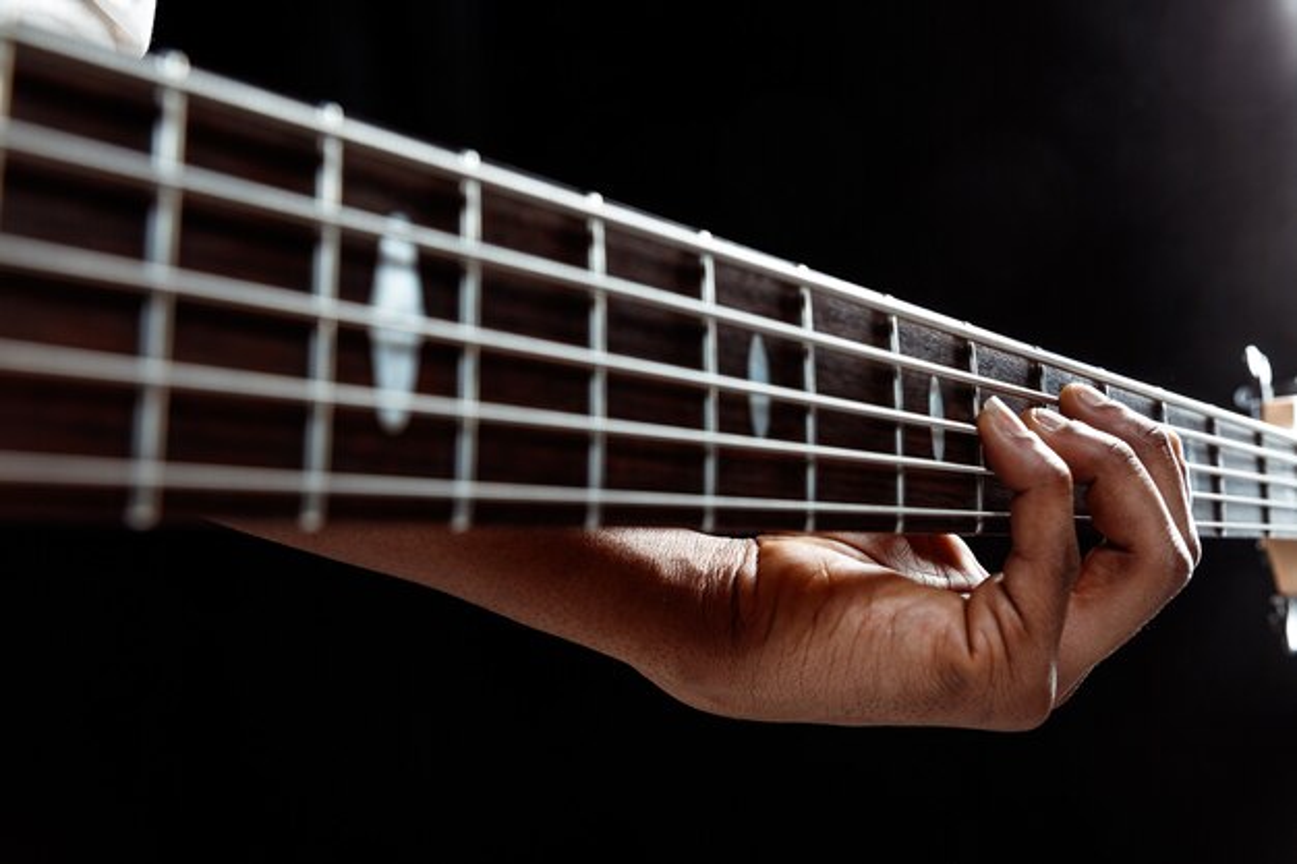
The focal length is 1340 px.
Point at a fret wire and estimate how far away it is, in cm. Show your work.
Pixel: (156, 303)
Opposite edges: (143, 527), (173, 54)
Size in the image = √((173 − 143)² + (527 − 54)²) = 474 px
Real size ≈ 6.2 cm
Depth = focal length × real size ÷ size in the image = 1340 × 6.2 ÷ 474 = 17.5 cm
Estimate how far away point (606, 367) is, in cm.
21.5
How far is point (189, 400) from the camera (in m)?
0.179
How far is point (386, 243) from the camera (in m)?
0.195
